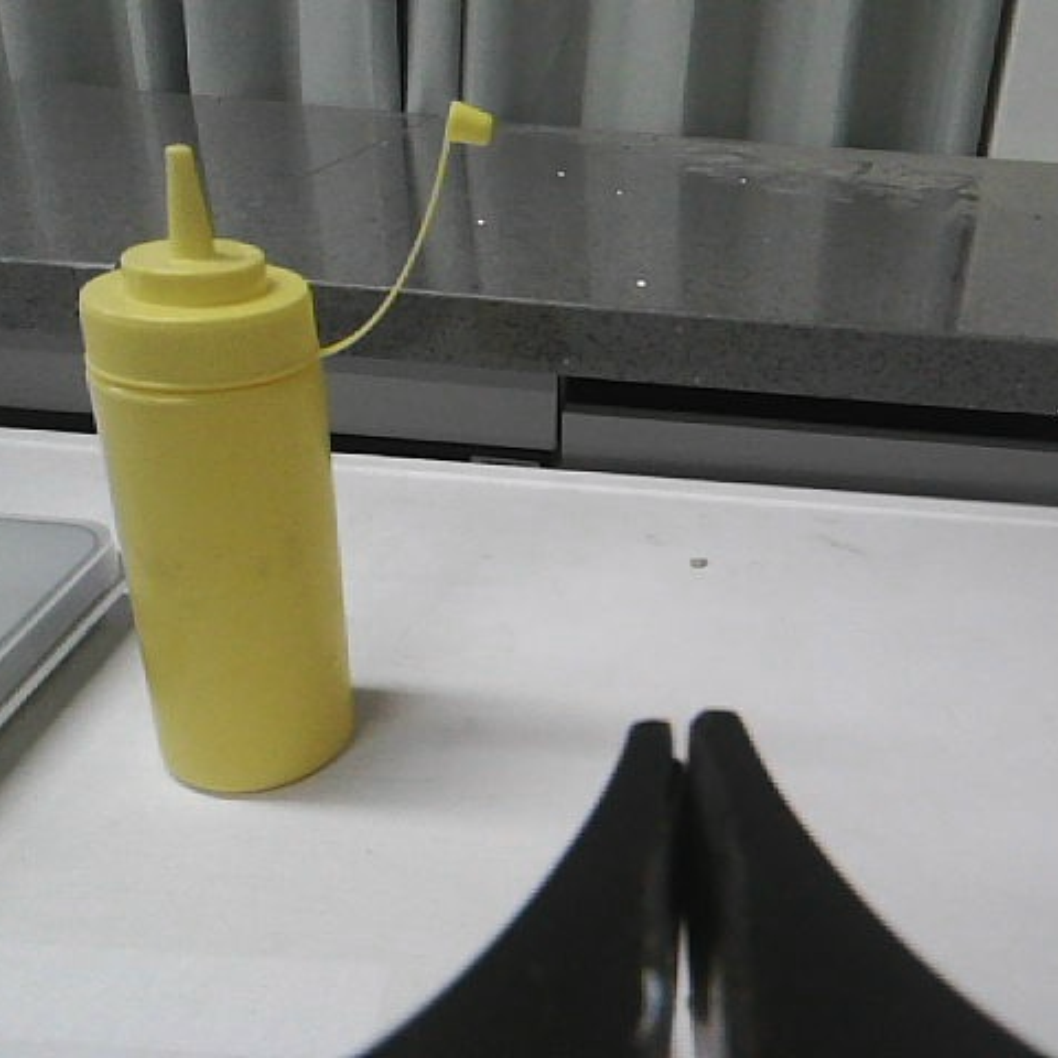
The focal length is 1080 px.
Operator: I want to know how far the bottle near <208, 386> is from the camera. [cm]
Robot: That's 29.5 centimeters.
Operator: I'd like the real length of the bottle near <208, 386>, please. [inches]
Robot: Estimated 7.8 inches.
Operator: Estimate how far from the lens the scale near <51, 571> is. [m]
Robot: It's about 0.409 meters away.
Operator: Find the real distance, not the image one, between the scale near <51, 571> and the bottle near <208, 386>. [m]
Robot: I'd say 0.167 meters.
